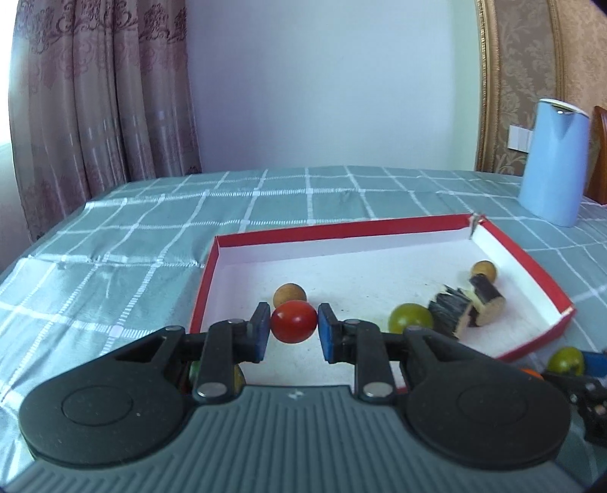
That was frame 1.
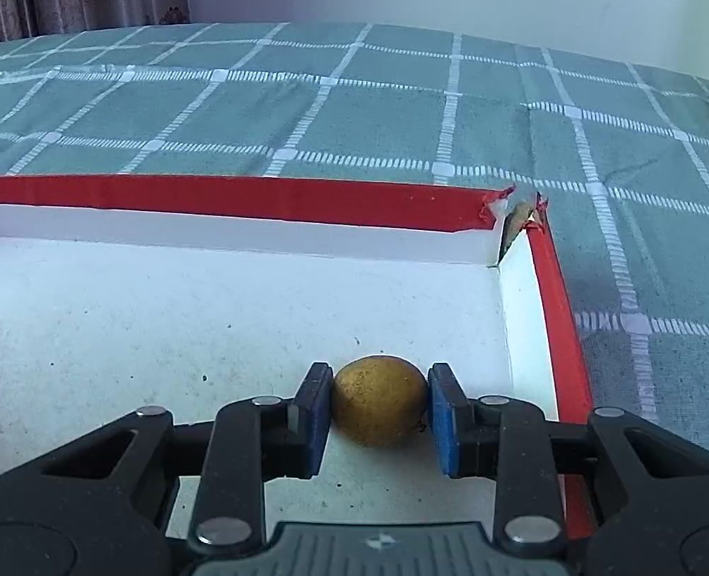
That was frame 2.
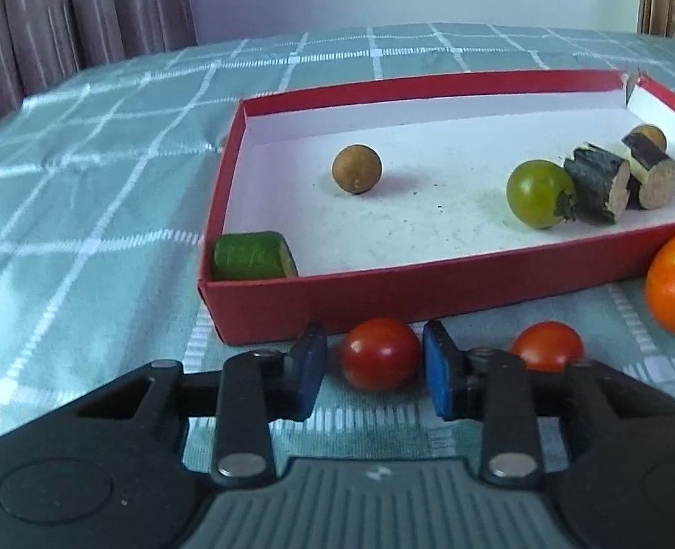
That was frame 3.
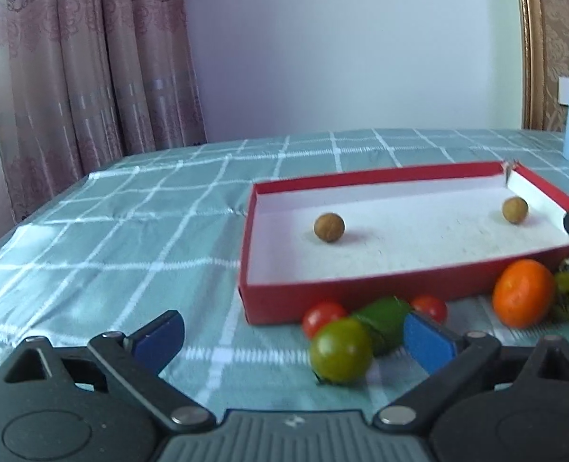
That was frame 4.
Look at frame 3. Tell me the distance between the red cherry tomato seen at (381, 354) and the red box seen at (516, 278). 0.065 metres
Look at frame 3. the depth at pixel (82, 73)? 0.590 metres
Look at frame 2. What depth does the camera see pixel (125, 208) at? 0.223 metres
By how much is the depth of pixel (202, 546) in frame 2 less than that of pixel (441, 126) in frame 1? 0.878 metres
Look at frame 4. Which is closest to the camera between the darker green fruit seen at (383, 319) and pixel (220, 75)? The darker green fruit seen at (383, 319)
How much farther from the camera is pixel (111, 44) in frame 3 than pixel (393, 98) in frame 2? 0.514 metres
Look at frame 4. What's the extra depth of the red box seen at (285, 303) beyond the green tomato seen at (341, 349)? 0.047 metres
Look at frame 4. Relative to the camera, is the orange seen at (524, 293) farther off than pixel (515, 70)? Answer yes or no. No
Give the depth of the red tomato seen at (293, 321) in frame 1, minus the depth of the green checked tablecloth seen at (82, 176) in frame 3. -0.167 metres
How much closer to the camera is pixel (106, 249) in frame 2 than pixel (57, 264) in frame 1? 0.070 metres
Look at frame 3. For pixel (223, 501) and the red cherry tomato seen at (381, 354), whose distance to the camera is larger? The red cherry tomato seen at (381, 354)
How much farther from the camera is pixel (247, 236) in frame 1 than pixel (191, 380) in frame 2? 0.109 metres
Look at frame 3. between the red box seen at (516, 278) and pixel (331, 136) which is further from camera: Pixel (331, 136)
